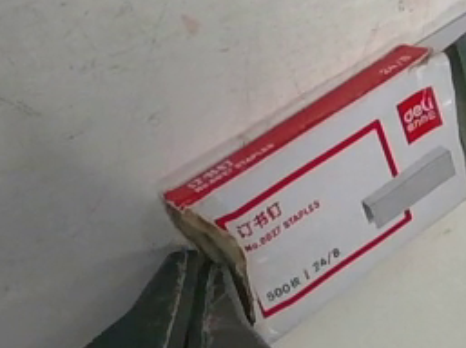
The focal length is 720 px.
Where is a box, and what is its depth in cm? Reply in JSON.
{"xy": [320, 193], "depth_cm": 14.9}
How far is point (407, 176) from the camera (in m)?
0.159
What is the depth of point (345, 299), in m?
0.176
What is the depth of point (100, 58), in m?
0.133
